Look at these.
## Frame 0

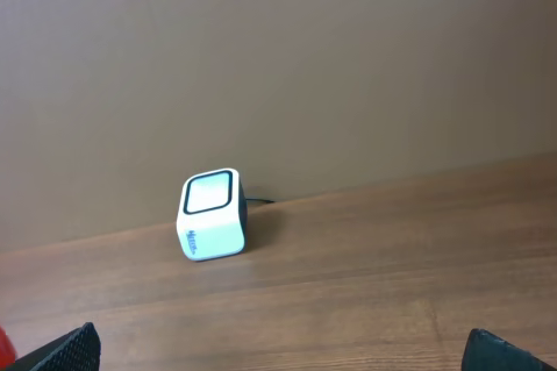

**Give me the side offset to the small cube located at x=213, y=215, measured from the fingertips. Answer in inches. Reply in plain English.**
The sideways correction needed to align the end effector with the small cube located at x=213, y=215 is 3.7 in left.

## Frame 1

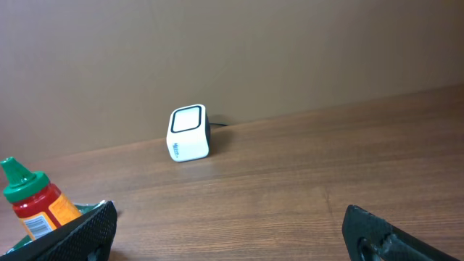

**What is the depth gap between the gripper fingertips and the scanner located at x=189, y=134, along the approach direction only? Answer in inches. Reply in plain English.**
The fingertips would come level with the scanner located at x=189, y=134 after a forward move of 15.2 in.

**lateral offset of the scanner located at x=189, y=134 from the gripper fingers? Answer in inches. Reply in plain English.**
Relative to the jaws, the side-to-side position of the scanner located at x=189, y=134 is 3.5 in left.

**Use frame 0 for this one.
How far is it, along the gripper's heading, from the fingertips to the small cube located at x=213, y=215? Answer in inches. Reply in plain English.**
Looking down the gripper's axis, the fingertips are behind the small cube located at x=213, y=215 by 15.2 in.

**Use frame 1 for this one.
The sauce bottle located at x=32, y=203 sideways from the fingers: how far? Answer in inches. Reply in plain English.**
The arm's lateral step to align the jaws with the sauce bottle located at x=32, y=203 is 8.6 in left.

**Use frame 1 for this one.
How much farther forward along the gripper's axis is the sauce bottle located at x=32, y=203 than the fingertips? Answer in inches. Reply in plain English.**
Measured along the approach axis, the fingertips are short of the sauce bottle located at x=32, y=203 by 5.0 in.

